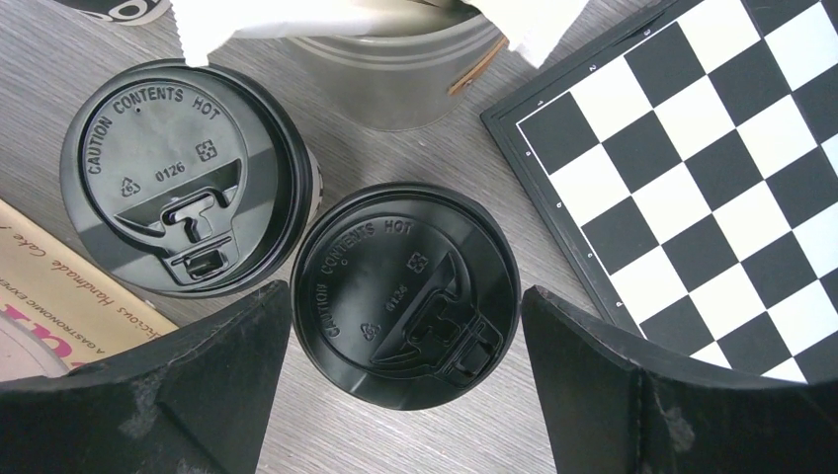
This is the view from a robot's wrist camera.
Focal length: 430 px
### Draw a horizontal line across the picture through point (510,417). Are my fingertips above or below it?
above

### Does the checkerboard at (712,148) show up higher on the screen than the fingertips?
yes

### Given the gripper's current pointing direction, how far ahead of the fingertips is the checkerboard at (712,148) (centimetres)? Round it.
12 centimetres

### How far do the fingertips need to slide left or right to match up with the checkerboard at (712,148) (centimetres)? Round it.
right 18 centimetres

